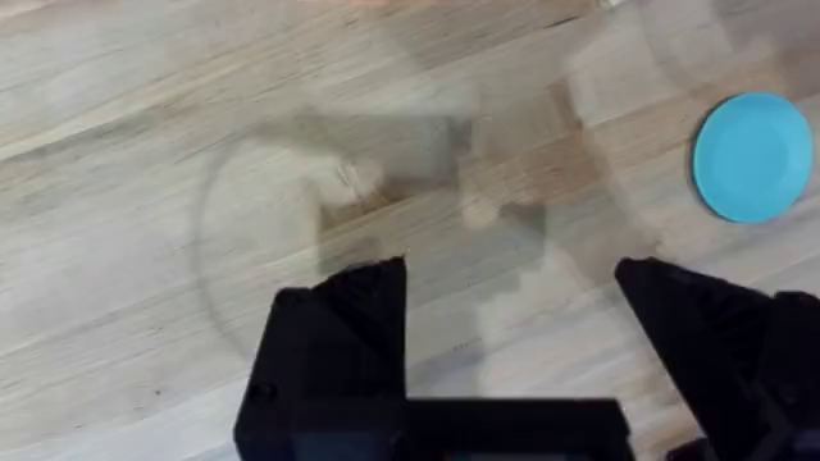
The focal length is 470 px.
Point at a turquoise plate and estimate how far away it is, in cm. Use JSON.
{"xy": [752, 158], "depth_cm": 41.4}
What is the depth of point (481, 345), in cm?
41.1
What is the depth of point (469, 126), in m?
0.388
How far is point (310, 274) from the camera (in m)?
0.387
